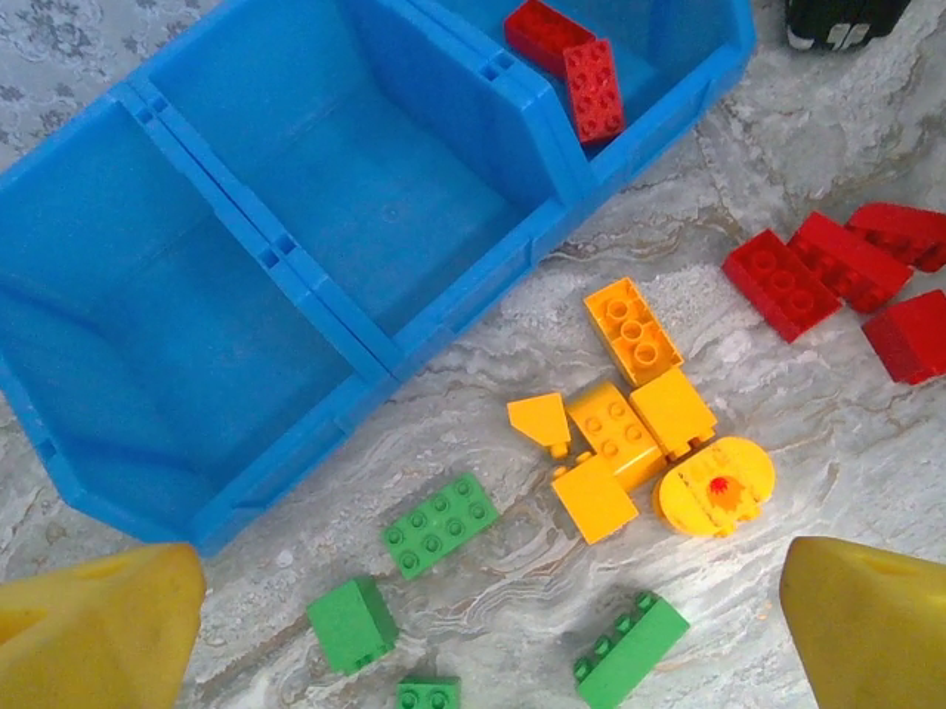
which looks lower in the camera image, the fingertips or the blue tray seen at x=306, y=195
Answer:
the fingertips
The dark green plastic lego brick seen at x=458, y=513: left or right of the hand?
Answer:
left
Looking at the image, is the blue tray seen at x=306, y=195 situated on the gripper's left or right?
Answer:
left
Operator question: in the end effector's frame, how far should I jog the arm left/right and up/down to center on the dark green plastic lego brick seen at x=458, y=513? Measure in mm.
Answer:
16 millimetres to the left / 154 millimetres down
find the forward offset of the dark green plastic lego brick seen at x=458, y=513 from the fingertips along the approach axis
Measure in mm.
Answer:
~193 millimetres
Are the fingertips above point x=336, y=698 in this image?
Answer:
yes
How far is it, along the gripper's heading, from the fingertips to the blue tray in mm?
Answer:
~373 millimetres
